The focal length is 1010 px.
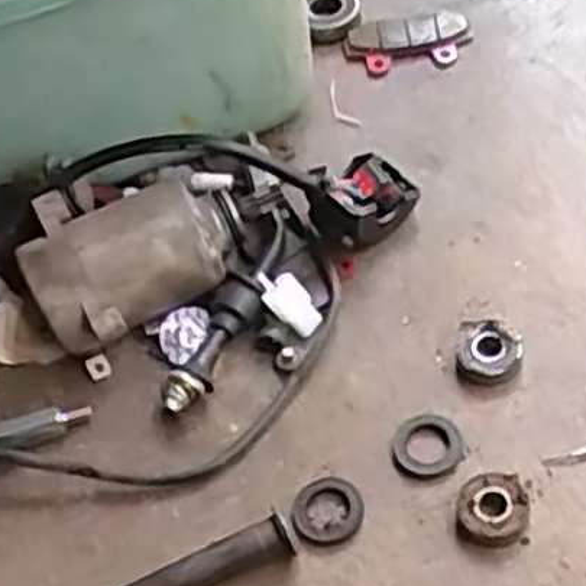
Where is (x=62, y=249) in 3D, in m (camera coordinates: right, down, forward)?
(-0.108, -0.020, 0.490)

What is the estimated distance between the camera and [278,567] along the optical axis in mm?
439

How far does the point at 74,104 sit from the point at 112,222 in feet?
0.212

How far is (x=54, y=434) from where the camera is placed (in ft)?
1.629

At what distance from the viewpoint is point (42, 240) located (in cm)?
49.7

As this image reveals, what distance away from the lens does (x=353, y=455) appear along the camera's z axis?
0.466m

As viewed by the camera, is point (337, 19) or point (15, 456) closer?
point (15, 456)

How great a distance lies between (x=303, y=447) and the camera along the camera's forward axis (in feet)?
1.550

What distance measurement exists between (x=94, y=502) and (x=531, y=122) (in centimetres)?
31.3

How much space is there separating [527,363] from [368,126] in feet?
0.613

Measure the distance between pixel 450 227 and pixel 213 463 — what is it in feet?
0.575

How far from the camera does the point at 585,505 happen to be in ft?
1.414

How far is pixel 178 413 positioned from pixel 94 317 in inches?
2.37

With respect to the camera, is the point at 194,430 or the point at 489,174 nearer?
the point at 194,430

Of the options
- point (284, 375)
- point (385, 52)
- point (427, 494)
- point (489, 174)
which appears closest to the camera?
point (427, 494)

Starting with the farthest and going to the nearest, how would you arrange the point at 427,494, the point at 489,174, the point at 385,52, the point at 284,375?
the point at 385,52
the point at 489,174
the point at 284,375
the point at 427,494

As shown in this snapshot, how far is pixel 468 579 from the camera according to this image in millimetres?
422

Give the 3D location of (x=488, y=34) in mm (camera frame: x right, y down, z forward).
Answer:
(119, -156, 619)

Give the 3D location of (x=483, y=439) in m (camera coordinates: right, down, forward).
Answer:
(0.087, 0.067, 0.457)

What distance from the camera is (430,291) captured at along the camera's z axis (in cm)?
50.9

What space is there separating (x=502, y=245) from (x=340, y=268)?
0.279ft

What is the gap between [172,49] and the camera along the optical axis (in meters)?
0.506

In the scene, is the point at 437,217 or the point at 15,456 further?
the point at 437,217
